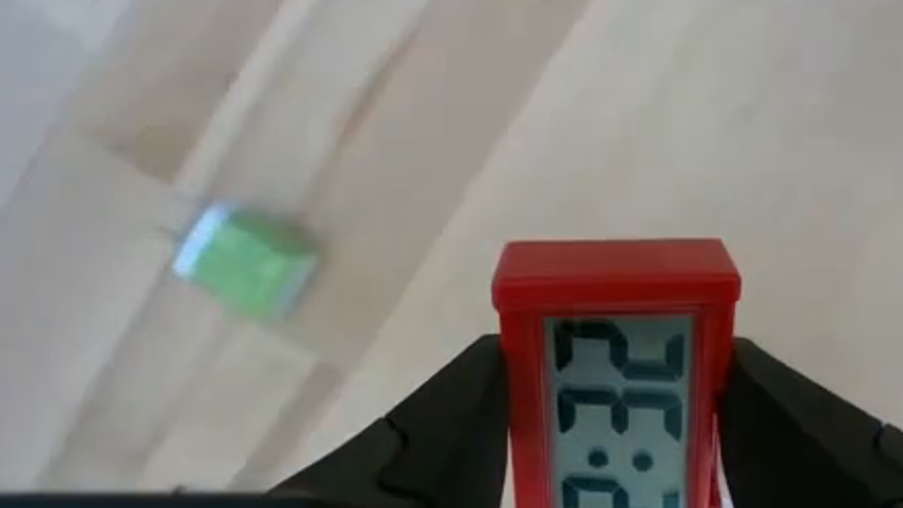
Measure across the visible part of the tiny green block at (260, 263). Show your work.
True span ≈ 4.4 cm
Opposite edges: (191, 229), (306, 287)
Apparent span = √((306 − 191)² + (287 − 229)²) = 129 px
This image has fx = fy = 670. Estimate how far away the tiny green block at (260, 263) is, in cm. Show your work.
Distance = focal length × true span / apparent span = 670 × 4.4 / 129 = 22.9 cm
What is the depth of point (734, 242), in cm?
24.8
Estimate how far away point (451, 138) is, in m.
0.244
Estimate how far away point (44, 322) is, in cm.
24.2
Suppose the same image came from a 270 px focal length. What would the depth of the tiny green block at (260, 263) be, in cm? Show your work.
Distance = focal length × true span / apparent span = 270 × 4.4 / 129 = 9.2 cm
